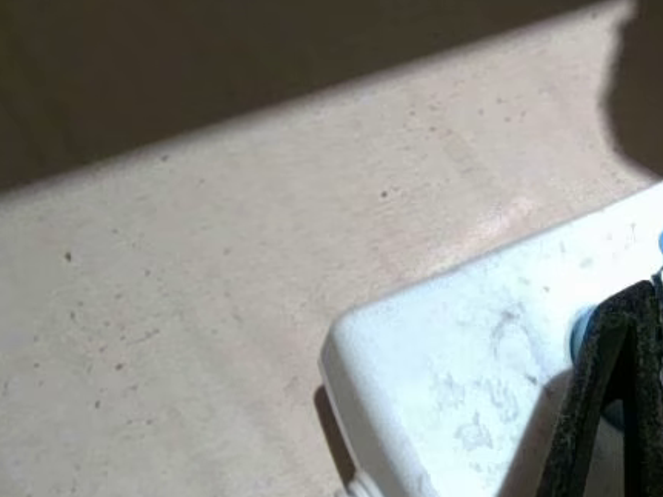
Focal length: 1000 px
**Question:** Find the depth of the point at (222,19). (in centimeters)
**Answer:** 21.8

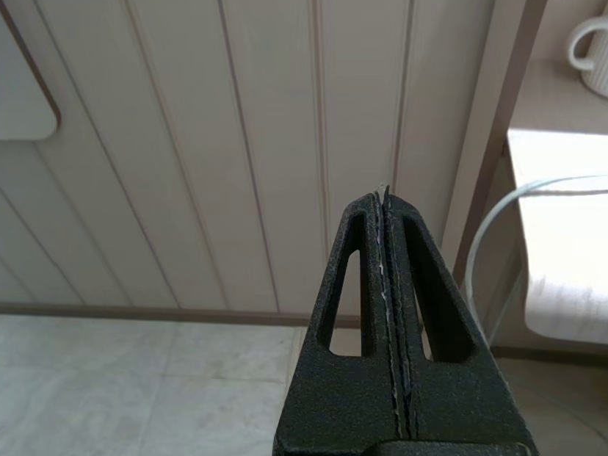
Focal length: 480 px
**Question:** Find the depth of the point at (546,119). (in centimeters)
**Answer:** 49.8

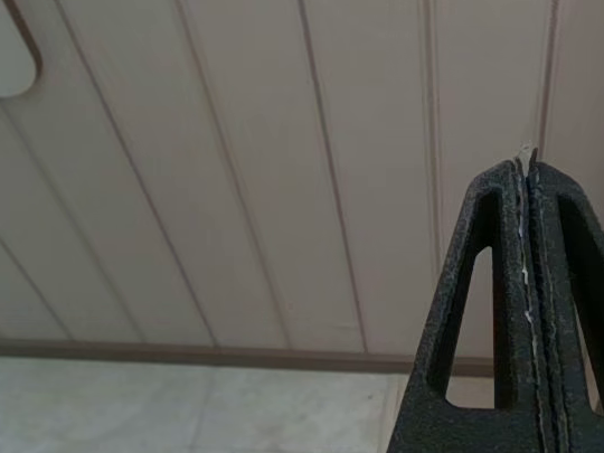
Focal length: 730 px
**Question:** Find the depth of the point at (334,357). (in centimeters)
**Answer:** 115.6

